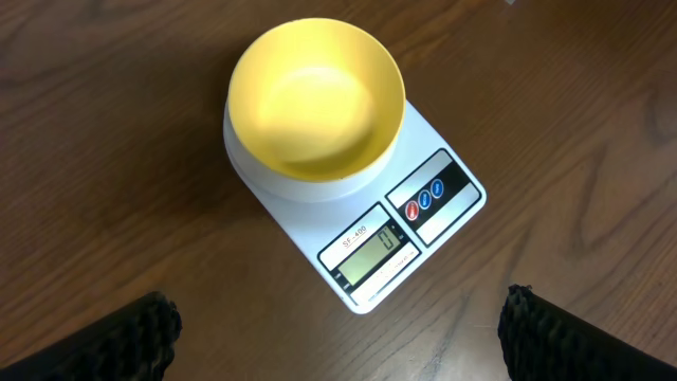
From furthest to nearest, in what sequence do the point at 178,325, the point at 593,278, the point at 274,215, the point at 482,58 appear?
1. the point at 482,58
2. the point at 593,278
3. the point at 274,215
4. the point at 178,325

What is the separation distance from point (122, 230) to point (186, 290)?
0.248ft

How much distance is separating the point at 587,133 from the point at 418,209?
0.628ft

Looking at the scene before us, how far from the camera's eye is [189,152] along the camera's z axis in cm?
30.3

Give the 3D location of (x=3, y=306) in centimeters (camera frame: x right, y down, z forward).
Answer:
(-26.6, 9.1, 26.9)

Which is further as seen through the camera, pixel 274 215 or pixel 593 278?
pixel 593 278

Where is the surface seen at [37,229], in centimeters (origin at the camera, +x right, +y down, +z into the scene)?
(-25.3, 3.2, 28.2)

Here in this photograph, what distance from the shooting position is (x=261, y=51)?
9.47 inches

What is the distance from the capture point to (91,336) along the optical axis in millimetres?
67

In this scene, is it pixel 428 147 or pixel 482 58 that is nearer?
pixel 428 147

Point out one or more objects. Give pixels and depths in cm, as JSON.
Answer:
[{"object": "pale yellow-green bowl", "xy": [315, 93], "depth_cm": 27.8}, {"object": "white scale", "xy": [401, 235], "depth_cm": 28.0}]

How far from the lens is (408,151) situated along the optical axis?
11.42 inches

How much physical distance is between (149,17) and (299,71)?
177mm

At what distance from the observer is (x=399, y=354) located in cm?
27.7

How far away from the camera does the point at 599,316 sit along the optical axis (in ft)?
0.955

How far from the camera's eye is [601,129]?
32.9 centimetres

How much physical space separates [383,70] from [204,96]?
6.68 inches

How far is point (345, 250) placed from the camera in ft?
0.893
